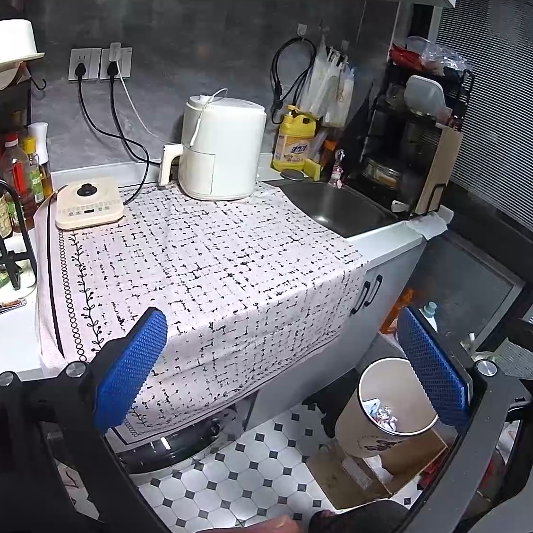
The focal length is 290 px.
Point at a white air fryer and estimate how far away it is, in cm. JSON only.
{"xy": [222, 147], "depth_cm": 67.1}
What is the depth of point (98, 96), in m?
0.605
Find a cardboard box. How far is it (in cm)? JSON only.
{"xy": [375, 468], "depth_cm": 59.8}
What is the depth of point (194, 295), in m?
0.458
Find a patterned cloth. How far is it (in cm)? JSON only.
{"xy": [205, 275], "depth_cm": 50.7}
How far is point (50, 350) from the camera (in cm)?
27.7
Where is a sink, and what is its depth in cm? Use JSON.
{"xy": [338, 206], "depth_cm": 105.9}
